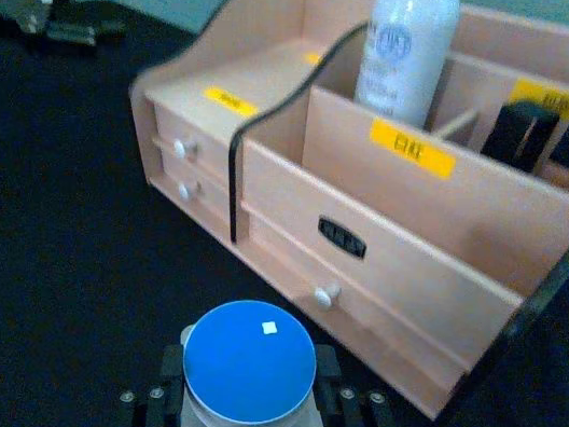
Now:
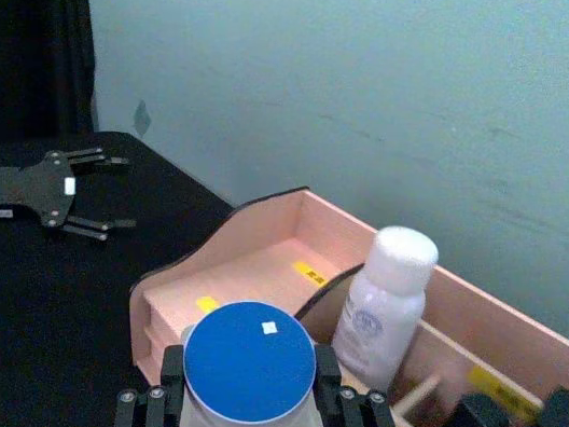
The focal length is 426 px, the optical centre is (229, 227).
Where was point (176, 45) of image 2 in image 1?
out of view
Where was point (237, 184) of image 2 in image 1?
hidden
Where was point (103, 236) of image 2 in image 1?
[92, 41]
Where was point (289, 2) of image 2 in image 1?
out of view
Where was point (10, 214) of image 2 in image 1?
out of view
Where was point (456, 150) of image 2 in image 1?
out of view
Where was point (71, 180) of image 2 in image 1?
out of view
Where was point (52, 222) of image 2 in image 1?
[32, 28]
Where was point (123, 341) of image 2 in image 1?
[134, 167]
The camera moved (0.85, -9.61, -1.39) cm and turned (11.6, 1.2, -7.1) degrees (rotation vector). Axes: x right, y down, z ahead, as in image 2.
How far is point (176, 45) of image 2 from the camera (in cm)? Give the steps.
In image 1: out of view, so can't triangulate
Depth by eye ~ 67.1 cm
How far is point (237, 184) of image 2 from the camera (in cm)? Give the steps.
In image 1: hidden, so can't triangulate
Depth by eye ~ 64.4 cm
